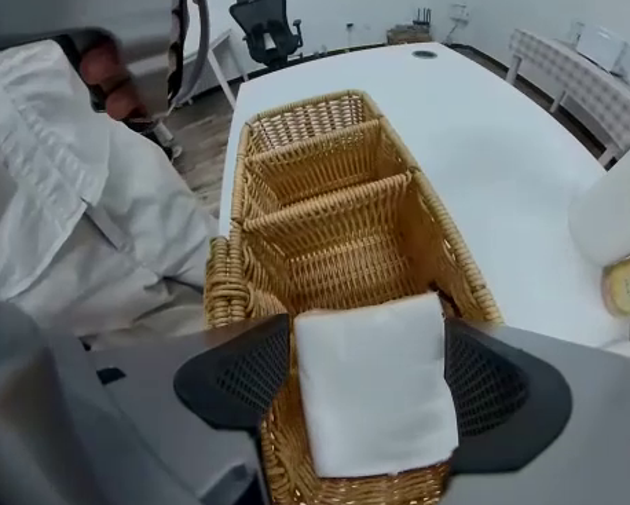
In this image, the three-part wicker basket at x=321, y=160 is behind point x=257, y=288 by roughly 3 cm.
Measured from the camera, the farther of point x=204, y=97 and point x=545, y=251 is point x=204, y=97.
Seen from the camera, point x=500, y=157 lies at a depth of 19 cm.
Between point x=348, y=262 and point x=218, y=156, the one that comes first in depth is point x=348, y=262.
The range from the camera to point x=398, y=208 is 14 cm.
